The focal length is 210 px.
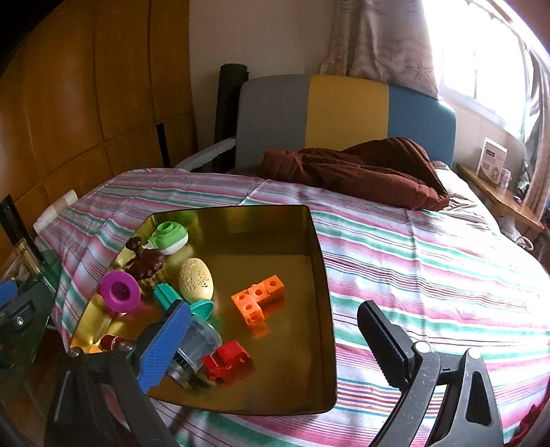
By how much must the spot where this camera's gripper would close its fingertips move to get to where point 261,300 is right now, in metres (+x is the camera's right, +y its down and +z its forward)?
(-0.015, 0.029, 0.098)

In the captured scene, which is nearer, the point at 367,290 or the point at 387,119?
the point at 367,290

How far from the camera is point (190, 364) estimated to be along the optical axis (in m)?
0.153

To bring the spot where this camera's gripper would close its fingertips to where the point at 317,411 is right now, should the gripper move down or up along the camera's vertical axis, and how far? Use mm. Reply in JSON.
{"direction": "down", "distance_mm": 83}

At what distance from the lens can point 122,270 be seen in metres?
0.246

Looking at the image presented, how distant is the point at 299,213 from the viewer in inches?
12.66

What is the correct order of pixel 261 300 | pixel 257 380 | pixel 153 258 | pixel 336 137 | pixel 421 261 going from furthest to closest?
pixel 336 137, pixel 421 261, pixel 153 258, pixel 261 300, pixel 257 380

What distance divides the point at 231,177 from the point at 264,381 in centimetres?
49.4

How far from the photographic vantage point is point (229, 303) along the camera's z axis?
0.250 meters

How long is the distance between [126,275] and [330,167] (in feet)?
1.529

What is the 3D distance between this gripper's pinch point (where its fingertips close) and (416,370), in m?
0.093

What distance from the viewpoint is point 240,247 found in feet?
1.073

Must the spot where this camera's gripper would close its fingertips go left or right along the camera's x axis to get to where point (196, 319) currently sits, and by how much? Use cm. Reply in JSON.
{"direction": "left", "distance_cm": 7.4}

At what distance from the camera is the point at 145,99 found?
0.843 meters

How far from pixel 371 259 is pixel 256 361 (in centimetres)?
22.4

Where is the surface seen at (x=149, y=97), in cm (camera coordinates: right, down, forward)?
(-71.7, -82.9, 85.9)

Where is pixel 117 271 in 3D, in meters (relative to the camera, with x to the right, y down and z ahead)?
(-0.193, 0.038, 0.208)

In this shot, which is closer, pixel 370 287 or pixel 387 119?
pixel 370 287

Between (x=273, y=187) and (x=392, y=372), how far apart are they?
46.0 cm

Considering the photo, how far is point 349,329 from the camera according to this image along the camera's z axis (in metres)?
0.214

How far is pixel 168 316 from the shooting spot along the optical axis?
8.8 cm

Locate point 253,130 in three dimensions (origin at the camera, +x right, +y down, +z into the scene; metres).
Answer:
(-0.102, -0.558, 0.973)

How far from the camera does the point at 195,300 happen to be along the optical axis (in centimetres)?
22.1

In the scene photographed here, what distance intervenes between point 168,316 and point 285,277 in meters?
0.202

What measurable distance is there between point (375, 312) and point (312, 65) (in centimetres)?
131.3

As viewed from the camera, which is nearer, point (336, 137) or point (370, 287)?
point (370, 287)

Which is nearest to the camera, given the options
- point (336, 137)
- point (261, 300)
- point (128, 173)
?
point (261, 300)
